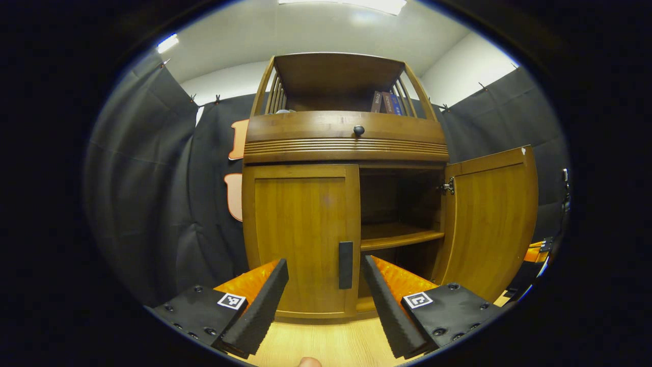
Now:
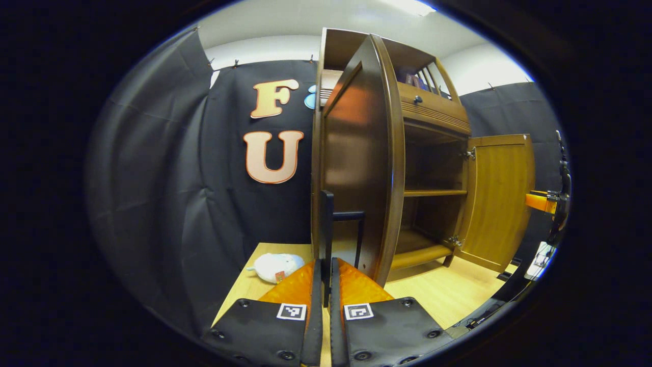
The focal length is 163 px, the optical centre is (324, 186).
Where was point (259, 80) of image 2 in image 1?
[237, 117]
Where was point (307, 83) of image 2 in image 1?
hidden
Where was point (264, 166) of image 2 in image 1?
hidden
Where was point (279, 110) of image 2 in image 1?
hidden
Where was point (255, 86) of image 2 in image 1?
[233, 125]
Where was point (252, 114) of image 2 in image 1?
[230, 155]
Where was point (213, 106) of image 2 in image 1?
[198, 146]
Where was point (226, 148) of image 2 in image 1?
[212, 187]
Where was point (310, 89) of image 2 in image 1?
hidden
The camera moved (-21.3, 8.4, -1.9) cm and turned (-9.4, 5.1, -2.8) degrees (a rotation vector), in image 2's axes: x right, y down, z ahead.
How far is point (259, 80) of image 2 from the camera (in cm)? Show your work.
In image 1: (237, 117)
Lens distortion: too large to triangulate
Depth by eye ≈ 76.0 cm
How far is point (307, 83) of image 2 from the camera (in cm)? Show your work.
In image 1: hidden, so can't triangulate
Depth by eye ≈ 78.9 cm
